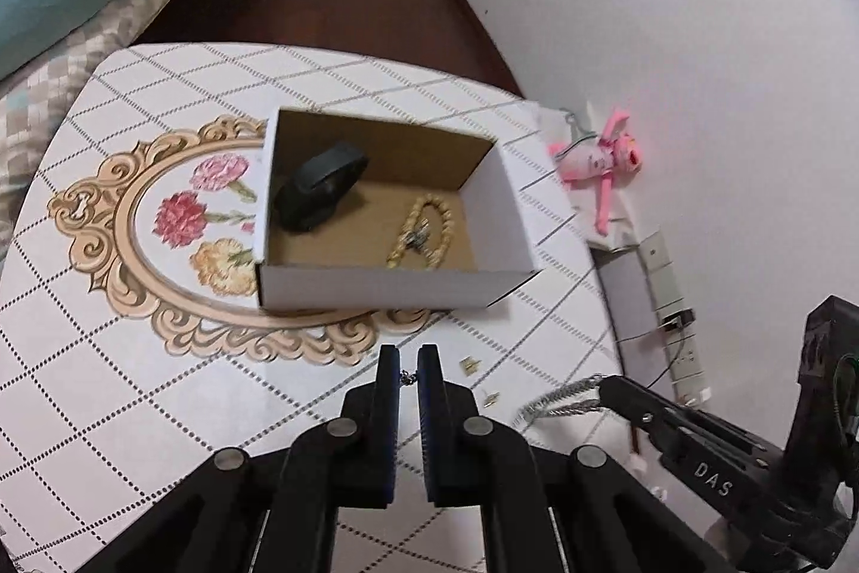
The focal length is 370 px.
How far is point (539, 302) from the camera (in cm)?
30.6
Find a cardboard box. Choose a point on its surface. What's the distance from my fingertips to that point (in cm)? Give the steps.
Where the fingertips would meet: at (404, 354), depth ≈ 13.1 cm
Cardboard box: at (492, 234), depth ≈ 27.7 cm
Ahead = object depth − fingertip depth = 27.7 − 13.1 = 14.6 cm
Right of the fingertips ≈ 6.8 cm
Down from the fingertips ≈ -5.4 cm
Total distance = √(ahead² + right² + down²) = √(14.6² + 6.8² + (-5.4)²) = 17.0 cm
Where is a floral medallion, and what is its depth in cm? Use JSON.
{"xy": [161, 226], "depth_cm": 22.2}
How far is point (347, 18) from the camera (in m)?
1.193
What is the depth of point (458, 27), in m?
1.452
